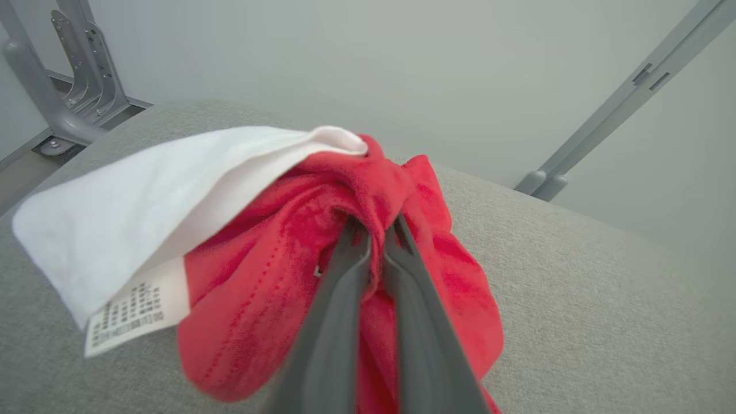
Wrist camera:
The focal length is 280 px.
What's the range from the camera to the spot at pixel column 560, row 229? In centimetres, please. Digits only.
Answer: 24.1
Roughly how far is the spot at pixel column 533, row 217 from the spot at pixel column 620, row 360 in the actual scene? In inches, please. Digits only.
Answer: 4.5
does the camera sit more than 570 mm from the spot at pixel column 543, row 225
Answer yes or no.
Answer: no
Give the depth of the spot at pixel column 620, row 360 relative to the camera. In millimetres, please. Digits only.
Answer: 174
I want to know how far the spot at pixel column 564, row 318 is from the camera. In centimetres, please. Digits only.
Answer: 18.2
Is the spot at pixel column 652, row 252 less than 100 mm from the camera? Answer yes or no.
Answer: no
